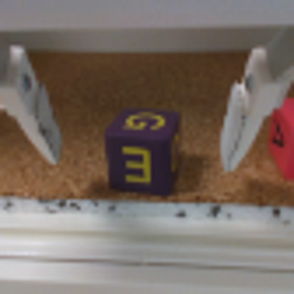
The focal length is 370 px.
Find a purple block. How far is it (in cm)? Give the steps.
Pixel: (141, 145)
Edges: (141, 110), (141, 190)
Apparent span = 190 - 110 = 80 px
Real span ~ 4.5 cm
Distance from the camera = focal length * real span / apparent span = 370 * 4.5 / 80 = 20.8 cm
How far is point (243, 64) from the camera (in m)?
0.403
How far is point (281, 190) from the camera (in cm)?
20.3
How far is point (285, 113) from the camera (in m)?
0.206
